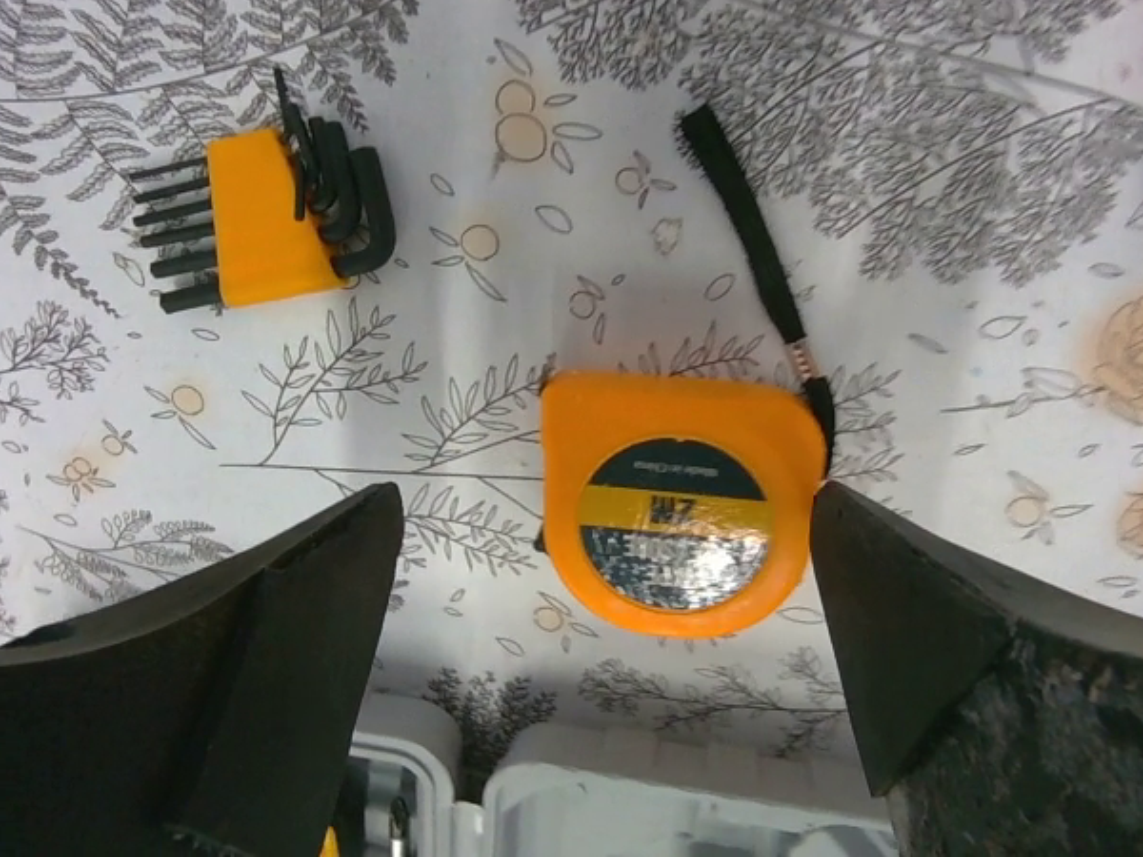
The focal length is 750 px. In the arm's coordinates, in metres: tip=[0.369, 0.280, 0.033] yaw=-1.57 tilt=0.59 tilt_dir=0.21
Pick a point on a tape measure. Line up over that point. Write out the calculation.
Tape measure: at (682, 480)
Where the gripper would land: (610, 482)
Error right in the image ~ 0.016 m
Error up in the image ~ 0.001 m
Image right, in the arm's axes = (cos(yaw), sin(yaw)) = (cos(-1.57), sin(-1.57)) = (0.001, -1.000)
Image up, in the arm's axes = (-sin(yaw), cos(yaw)) = (1.000, 0.001)
Move = error right * image right + error up * image up = 0.016 * (0.001, -1.000) + 0.001 * (1.000, 0.001) = (0.001, -0.016) m
Goal = tip + move = (0.369, 0.280) + (0.001, -0.016) = (0.370, 0.264) m
Length of the move = sqrt(0.001**2 + (-0.016)**2) = 0.016 m
Lined up before the move (within 0.02 m)? 0.016 < 0.02, so yes
